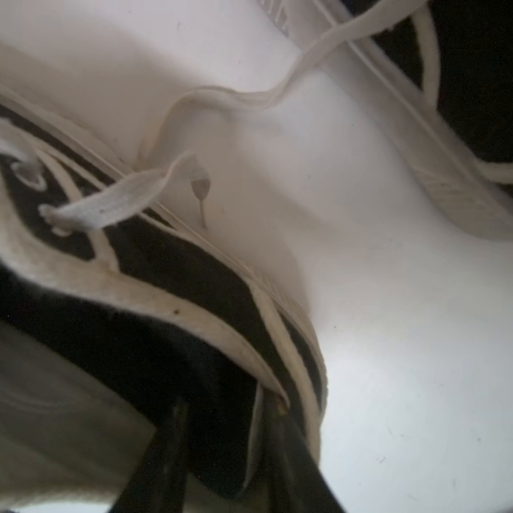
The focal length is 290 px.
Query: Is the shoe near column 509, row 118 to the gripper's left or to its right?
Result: Looks like right.
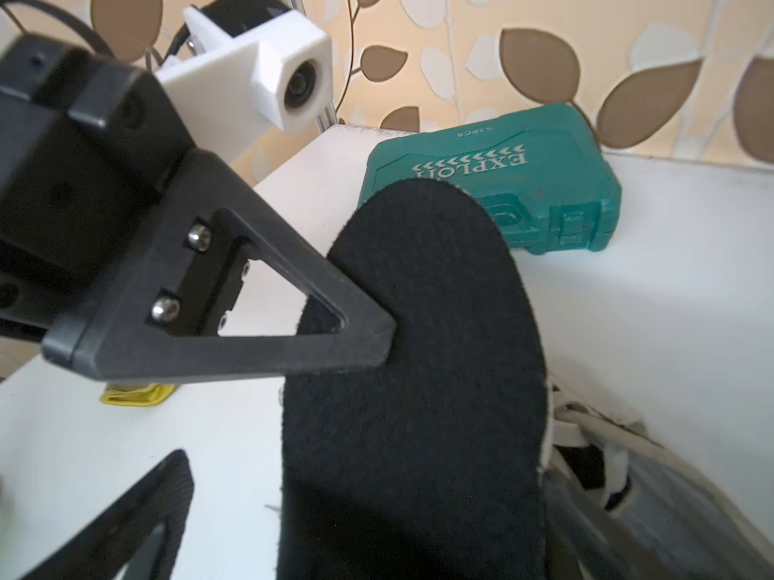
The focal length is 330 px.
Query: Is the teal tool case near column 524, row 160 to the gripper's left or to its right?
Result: Looks like right.
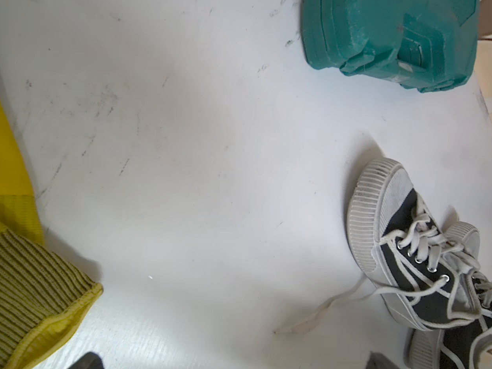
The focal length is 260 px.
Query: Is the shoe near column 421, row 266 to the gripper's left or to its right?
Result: Looks like right.
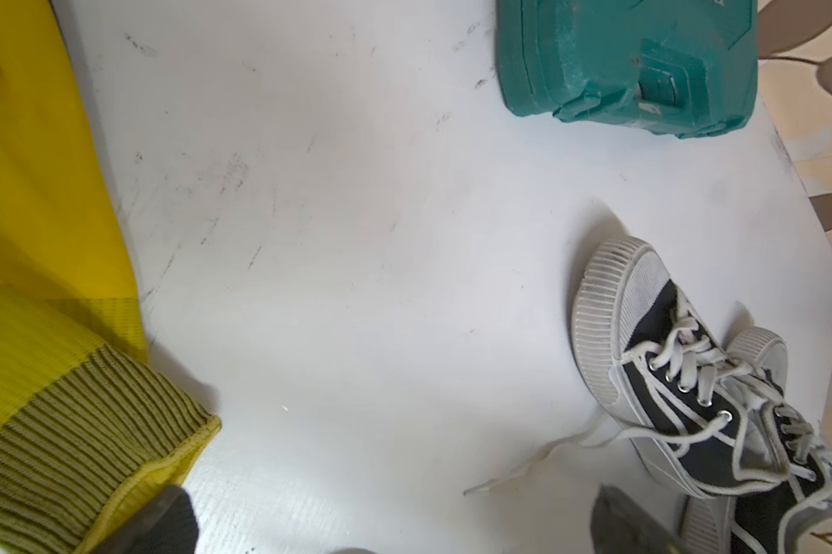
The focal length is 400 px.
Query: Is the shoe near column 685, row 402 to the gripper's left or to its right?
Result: Looks like right.
